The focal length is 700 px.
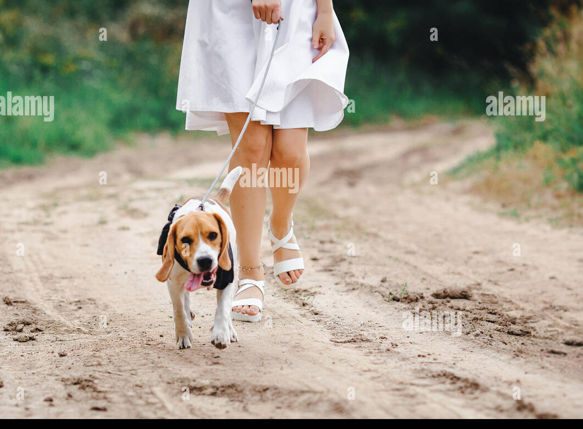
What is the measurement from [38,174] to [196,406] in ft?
19.4

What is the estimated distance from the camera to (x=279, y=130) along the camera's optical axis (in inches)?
124

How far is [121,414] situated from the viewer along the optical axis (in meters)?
2.22

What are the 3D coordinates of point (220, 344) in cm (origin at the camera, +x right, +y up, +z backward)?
(-27, -50, -268)

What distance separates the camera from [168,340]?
9.74 feet

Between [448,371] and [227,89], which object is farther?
[227,89]

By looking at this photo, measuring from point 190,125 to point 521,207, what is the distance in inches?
141

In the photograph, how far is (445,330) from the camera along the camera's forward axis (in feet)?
10.2

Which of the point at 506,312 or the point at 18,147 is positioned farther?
the point at 18,147

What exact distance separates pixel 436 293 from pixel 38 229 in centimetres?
302

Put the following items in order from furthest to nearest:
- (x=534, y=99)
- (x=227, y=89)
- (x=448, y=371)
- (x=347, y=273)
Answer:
(x=534, y=99) > (x=347, y=273) > (x=227, y=89) > (x=448, y=371)

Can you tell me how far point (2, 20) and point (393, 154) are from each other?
7539 millimetres

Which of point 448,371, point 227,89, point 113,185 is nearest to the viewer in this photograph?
point 448,371

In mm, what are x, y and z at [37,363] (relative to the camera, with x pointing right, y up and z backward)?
(-998, -586, -2718)

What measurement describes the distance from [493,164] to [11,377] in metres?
6.02

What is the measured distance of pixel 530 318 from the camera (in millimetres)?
3283

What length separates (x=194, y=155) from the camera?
9281 millimetres

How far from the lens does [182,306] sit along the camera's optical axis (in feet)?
9.06

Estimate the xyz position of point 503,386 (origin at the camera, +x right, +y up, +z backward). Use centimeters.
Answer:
(72, -58, -239)

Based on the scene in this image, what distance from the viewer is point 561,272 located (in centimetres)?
406

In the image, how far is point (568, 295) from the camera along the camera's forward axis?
3628 millimetres

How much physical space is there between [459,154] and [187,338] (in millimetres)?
7574

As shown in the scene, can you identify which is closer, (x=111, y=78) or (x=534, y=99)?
(x=534, y=99)
